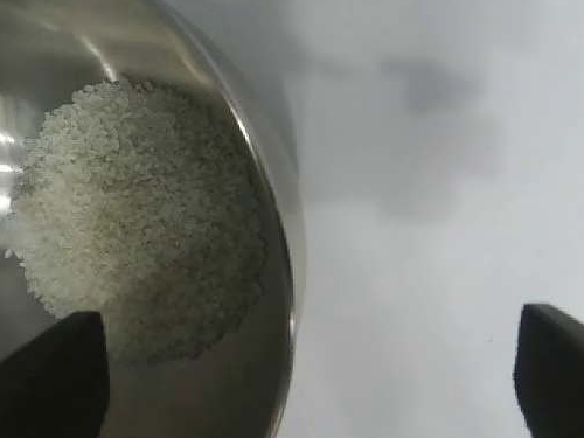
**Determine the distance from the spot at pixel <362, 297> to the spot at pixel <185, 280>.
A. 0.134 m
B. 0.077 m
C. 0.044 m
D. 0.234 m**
B.

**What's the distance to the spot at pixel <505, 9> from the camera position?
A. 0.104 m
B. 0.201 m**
B.

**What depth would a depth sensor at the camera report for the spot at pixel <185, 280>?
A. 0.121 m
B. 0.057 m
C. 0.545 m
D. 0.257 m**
D.

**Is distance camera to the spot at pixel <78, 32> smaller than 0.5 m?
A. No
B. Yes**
B.

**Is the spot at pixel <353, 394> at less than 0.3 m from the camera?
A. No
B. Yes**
B.

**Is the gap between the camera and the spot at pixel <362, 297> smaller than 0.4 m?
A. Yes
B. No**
A.

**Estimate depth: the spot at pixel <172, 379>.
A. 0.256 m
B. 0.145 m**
A.

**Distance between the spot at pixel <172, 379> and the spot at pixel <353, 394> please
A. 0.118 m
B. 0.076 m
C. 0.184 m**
B.

